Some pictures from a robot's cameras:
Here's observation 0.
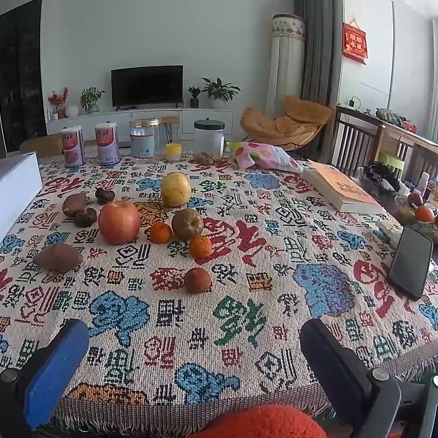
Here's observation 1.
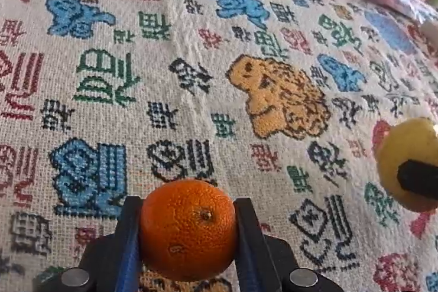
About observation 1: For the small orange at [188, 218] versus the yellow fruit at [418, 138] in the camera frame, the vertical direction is down.
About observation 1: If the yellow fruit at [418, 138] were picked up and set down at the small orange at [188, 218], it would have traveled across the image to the left.
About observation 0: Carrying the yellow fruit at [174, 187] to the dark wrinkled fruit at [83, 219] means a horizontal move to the left in the frame.
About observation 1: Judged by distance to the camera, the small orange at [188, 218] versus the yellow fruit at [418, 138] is closer.
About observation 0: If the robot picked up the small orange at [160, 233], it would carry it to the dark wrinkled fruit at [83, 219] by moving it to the left in the frame.
